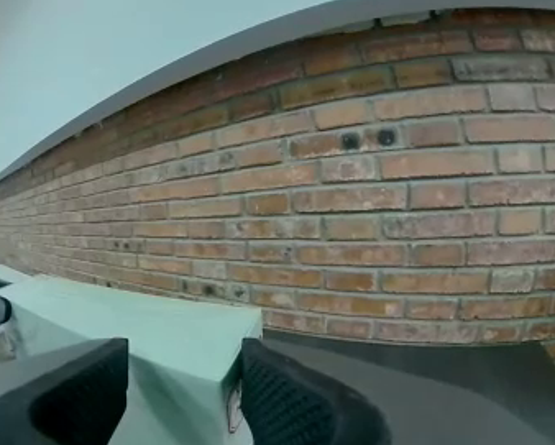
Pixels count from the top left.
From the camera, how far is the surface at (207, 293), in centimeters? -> 69.8
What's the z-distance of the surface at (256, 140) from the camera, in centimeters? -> 57.7
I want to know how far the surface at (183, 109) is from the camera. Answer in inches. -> 24.0
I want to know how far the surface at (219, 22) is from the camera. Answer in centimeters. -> 40.5
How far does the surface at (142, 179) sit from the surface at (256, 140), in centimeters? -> 40.1
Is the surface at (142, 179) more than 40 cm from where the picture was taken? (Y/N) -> Y
